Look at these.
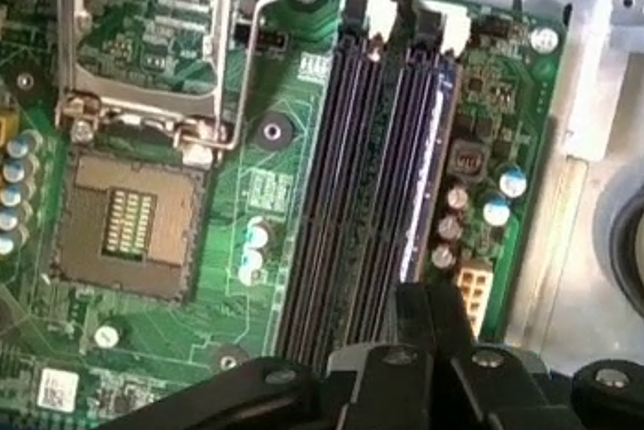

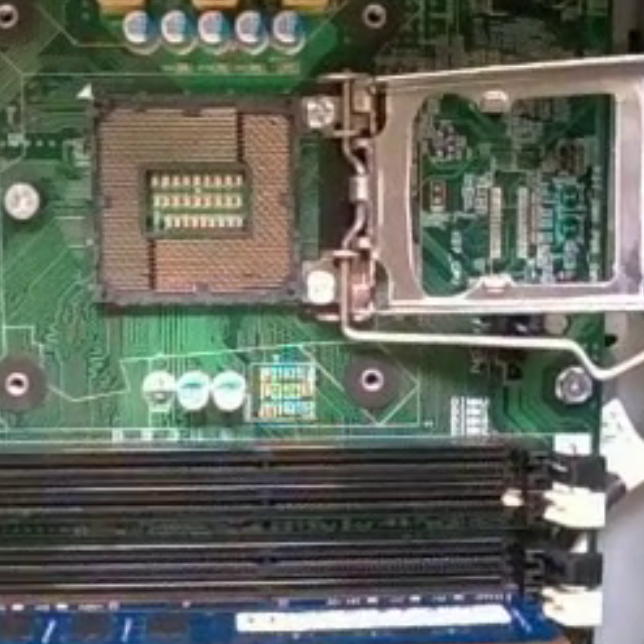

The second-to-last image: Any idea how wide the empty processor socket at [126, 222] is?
0.042 meters
